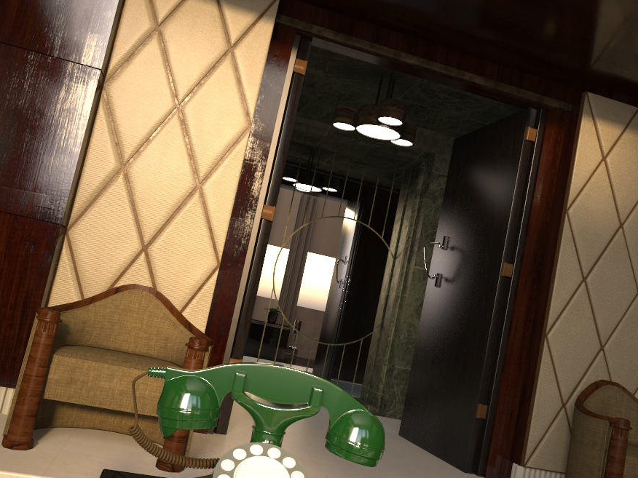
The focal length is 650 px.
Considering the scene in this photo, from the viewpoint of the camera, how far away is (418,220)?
4585 mm

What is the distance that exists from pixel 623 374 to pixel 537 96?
138 cm

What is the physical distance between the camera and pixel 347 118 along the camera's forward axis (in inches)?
147

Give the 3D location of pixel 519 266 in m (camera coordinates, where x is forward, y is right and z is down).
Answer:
(3.06, 0.96, 0.13)

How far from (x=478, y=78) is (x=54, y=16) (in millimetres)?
1844

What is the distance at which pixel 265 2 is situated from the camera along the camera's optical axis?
2.73 metres

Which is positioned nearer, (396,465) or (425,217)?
(396,465)

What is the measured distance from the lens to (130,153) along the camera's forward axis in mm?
2569

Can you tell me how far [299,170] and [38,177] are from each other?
97.1 inches

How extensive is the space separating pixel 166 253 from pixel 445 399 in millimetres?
1623

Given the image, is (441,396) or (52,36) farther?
(441,396)

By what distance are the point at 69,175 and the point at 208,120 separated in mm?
581

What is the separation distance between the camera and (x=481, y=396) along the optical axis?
300cm

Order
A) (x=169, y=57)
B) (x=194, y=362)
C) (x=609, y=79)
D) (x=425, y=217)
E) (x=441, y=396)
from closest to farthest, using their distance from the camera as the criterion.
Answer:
(x=194, y=362) → (x=169, y=57) → (x=609, y=79) → (x=441, y=396) → (x=425, y=217)

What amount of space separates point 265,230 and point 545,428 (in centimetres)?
154

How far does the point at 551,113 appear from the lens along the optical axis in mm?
3142

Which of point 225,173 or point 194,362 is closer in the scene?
point 194,362

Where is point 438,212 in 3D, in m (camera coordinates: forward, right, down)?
(4.55, 0.85, -0.19)

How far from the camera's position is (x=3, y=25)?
2.42 m

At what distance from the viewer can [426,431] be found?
3380 millimetres

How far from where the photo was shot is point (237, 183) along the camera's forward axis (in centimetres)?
266

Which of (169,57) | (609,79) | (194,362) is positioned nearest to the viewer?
(194,362)

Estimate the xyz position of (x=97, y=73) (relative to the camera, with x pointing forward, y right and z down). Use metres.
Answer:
(2.48, -0.84, -0.63)
